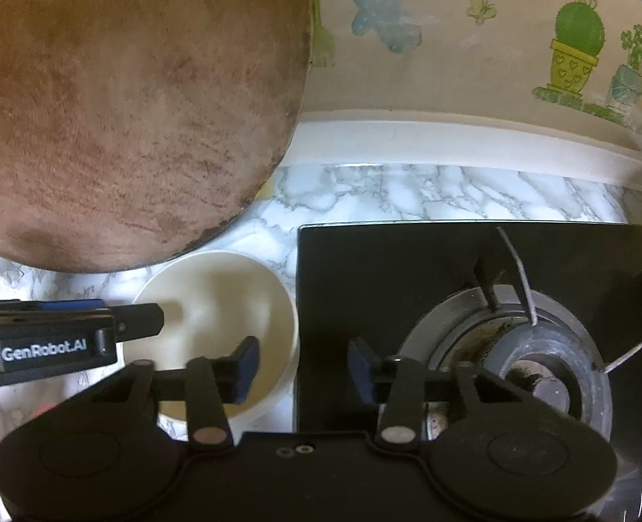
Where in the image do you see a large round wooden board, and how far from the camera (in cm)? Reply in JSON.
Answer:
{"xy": [120, 128], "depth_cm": 14.3}

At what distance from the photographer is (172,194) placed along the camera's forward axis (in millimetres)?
196

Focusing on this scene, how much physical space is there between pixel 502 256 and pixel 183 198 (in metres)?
0.216

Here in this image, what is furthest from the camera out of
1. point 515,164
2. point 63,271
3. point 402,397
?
point 515,164

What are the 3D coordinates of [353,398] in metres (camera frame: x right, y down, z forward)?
(0.022, 0.088, 0.192)

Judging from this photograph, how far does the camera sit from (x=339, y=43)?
0.739ft

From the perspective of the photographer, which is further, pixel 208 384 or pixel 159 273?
pixel 159 273

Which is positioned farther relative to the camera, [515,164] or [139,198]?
[515,164]

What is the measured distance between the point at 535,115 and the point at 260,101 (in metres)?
0.301

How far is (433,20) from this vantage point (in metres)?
0.201

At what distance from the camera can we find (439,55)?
0.750ft

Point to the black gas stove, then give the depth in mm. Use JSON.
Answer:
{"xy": [398, 269], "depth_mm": 244}

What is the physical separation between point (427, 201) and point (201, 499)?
29.6 centimetres

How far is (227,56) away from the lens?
125mm

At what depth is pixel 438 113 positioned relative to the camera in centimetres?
27.9

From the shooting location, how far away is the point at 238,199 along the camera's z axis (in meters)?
0.212

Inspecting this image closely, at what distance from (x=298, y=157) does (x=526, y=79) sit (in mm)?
258

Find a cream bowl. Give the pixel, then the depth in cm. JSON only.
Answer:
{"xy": [223, 295], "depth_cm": 19.0}

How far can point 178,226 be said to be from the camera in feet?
0.733

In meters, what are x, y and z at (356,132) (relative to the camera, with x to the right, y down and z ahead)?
(0.036, -0.126, 0.295)
